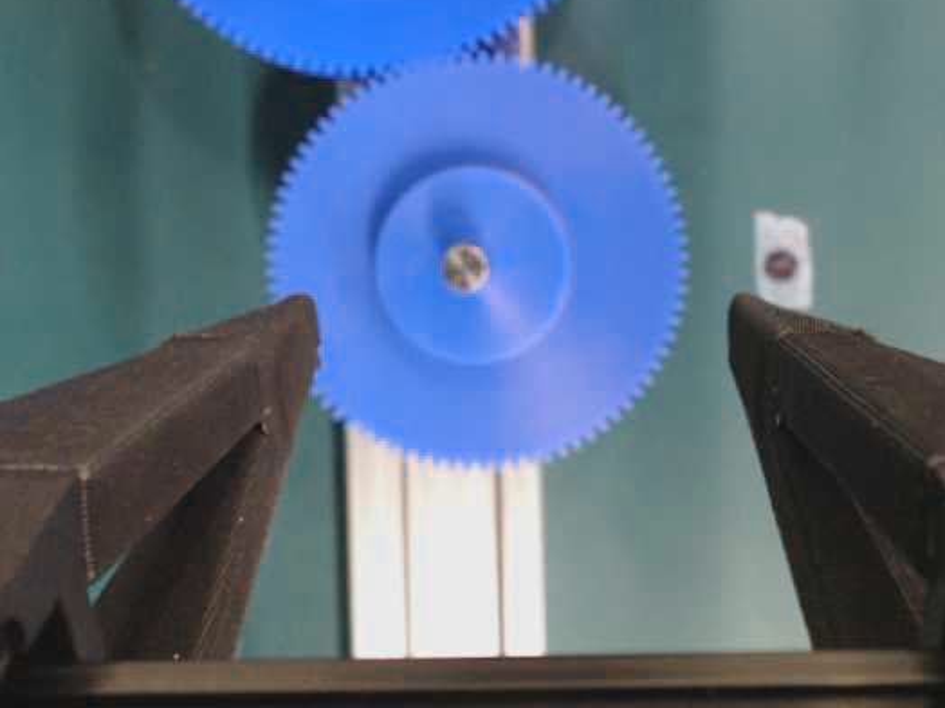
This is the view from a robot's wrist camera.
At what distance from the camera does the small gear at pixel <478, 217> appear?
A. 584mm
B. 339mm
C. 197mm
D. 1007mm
B.
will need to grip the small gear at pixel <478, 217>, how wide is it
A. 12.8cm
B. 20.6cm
A.
